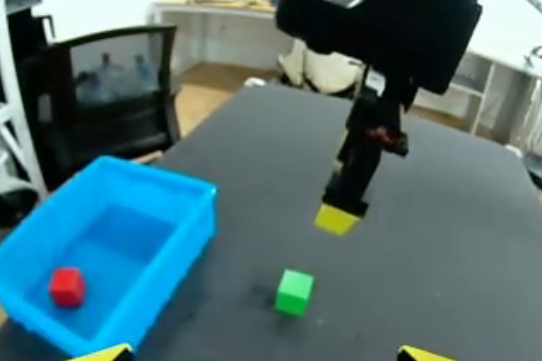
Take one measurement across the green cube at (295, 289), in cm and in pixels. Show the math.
Actual span ≈ 4.3 cm
Edges: (288, 314), (300, 273)
Span in pixels = sqrt((300 - 288)^2 + (314 - 273)^2) = 43 px
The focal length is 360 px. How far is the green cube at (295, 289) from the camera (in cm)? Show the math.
Depth = focal length * actual span / span in pixels = 360 * 4.3 / 43 = 36.0 cm
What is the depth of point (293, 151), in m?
0.611
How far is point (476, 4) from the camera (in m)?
0.142
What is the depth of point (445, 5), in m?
0.147
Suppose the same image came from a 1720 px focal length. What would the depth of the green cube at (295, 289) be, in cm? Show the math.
Depth = focal length * actual span / span in pixels = 1720 * 4.3 / 43 = 172.0 cm
